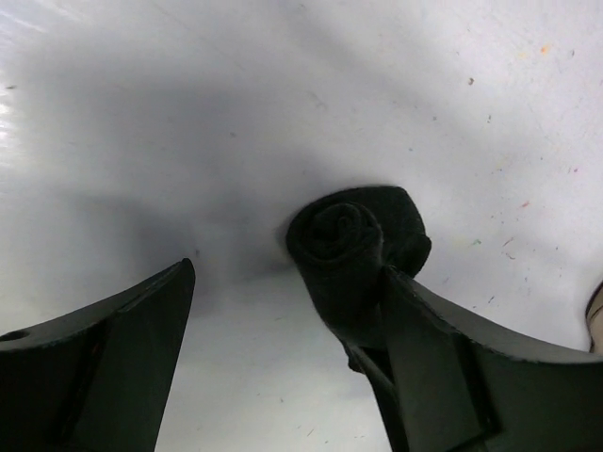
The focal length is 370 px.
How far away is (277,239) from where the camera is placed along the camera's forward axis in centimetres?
16.6

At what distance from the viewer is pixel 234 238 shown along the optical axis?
0.156 meters

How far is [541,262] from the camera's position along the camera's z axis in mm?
273

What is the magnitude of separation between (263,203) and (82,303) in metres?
0.081

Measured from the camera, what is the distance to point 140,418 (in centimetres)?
10.3

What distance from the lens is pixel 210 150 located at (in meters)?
0.134

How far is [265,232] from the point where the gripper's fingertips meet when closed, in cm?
2.2

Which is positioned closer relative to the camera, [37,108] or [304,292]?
[37,108]

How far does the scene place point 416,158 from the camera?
175 millimetres

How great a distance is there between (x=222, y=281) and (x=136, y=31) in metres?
0.101

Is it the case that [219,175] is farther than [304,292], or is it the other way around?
[304,292]

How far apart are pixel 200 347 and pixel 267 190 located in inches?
3.39

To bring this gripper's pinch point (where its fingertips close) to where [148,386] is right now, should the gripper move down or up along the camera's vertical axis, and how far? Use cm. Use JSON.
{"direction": "down", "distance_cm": 2.9}

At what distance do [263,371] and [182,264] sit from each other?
96mm

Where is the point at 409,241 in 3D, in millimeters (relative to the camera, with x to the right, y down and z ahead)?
(52, 6, 176)

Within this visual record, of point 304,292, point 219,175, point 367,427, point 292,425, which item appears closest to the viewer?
point 219,175

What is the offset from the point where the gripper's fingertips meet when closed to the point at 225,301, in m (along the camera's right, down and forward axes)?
(-0.029, 0.016, 0.022)

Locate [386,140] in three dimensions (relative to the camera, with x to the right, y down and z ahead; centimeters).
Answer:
(3.8, -3.9, 16.3)

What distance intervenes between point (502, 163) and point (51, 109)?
207 mm

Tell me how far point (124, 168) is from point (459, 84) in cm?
14.3

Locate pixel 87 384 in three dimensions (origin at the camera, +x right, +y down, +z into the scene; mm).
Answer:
(-45, 33, 77)

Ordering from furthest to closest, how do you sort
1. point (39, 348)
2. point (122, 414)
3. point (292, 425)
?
point (292, 425) → point (122, 414) → point (39, 348)

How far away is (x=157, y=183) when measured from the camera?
0.132 meters

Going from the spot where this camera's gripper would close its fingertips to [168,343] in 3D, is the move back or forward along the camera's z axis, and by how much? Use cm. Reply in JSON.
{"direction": "back", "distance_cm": 2.7}

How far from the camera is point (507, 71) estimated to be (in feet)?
0.560

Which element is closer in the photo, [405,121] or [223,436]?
[405,121]

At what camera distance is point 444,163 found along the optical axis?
18.4 cm
